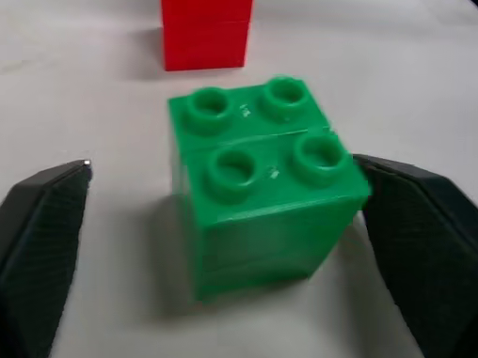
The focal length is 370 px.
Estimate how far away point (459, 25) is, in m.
0.162
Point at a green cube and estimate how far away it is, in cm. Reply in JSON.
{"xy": [262, 179], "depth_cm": 7.1}
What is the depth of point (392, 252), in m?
0.083
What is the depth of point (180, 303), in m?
0.085
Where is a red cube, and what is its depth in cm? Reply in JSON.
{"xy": [207, 6], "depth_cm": 12.4}
